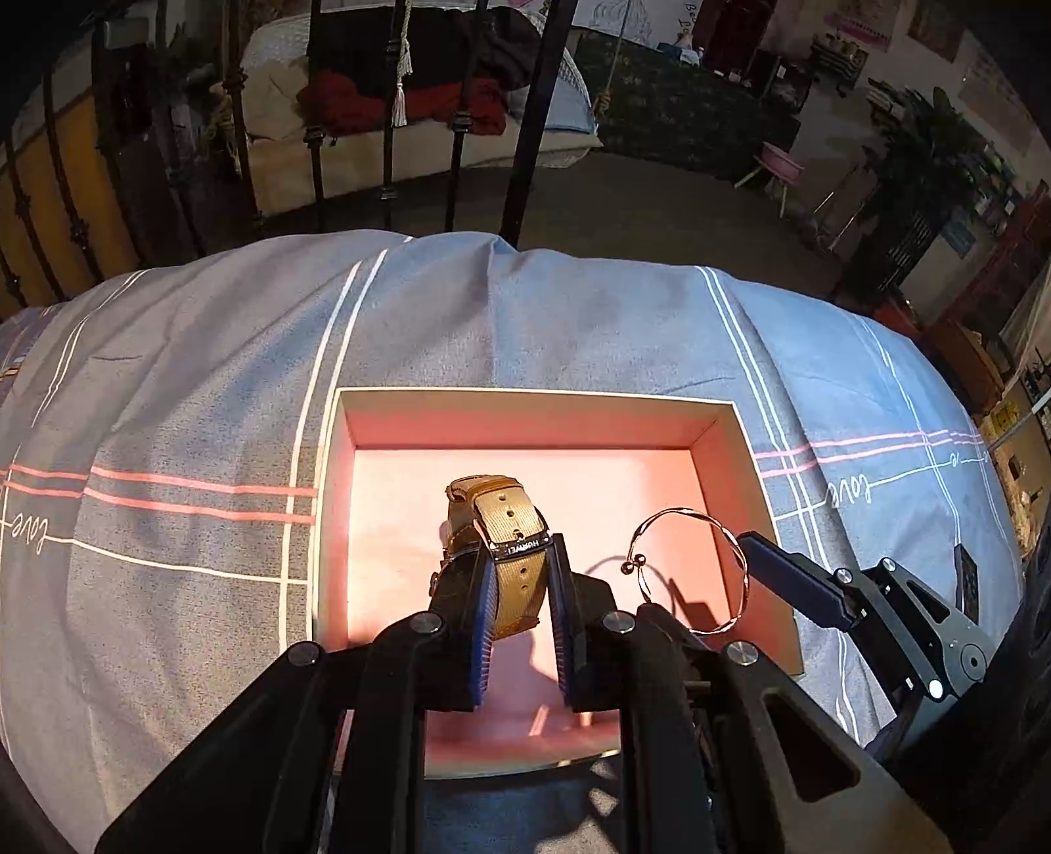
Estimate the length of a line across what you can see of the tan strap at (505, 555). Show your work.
True size ~ 4.8 cm
Opposite edges: (458, 479), (539, 610)
Size in pixels = sqrt((539 - 458)**2 + (610 - 479)**2) = 154 px
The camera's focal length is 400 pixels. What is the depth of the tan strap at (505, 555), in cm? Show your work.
Distance from the camera = focal length * true size / size in pixels = 400 * 4.8 / 154 = 12.5 cm
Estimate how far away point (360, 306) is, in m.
0.23
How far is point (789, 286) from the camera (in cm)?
149.2
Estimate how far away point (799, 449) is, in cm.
25.3
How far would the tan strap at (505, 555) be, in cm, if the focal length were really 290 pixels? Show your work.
Distance from the camera = focal length * true size / size in pixels = 290 * 4.8 / 154 = 9.0 cm
